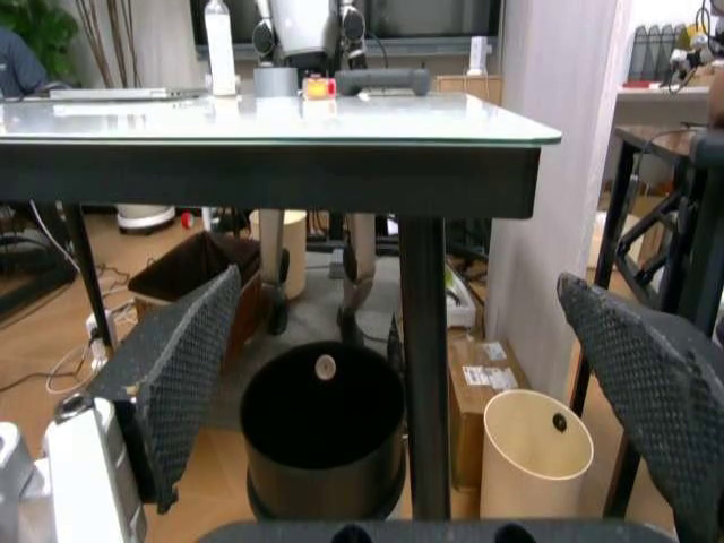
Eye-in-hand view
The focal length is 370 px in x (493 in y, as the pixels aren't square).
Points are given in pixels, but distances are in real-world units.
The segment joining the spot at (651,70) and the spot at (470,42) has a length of 109 cm.
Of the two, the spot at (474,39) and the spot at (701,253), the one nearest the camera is the spot at (701,253).
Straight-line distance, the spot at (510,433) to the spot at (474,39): 185 cm.
